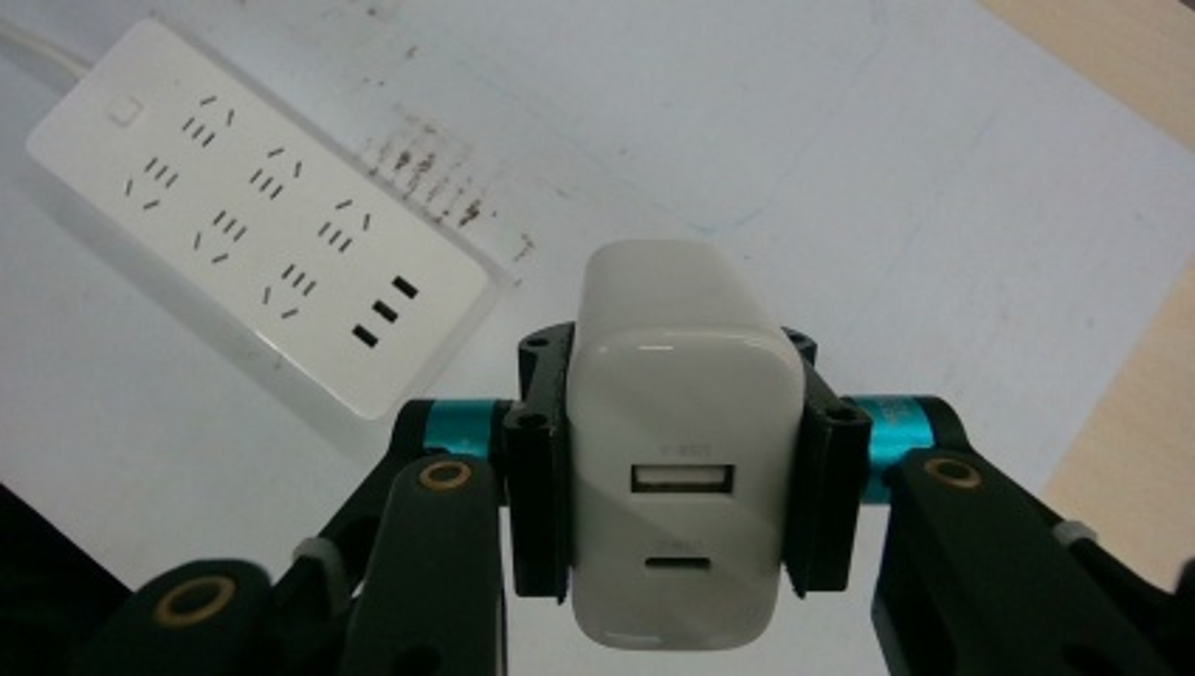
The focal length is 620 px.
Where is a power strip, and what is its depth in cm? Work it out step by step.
Pixel: (333, 274)
Edge pixels: (87, 77), (443, 358)
Size in the image = sqrt((443 - 87)**2 + (358 - 77)**2) = 454 px
Actual size ~ 21.6 cm
Distance from the camera = focal length * actual size / size in the image = 620 * 21.6 / 454 = 29.5 cm
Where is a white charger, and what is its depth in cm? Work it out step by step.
Pixel: (686, 373)
Edge pixels: (573, 445), (793, 445)
Size in the image = 793 - 573 = 220 px
Actual size ~ 2.9 cm
Distance from the camera = focal length * actual size / size in the image = 620 * 2.9 / 220 = 8.2 cm
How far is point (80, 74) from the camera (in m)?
0.312
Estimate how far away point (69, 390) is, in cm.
29.6
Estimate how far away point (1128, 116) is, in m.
0.326
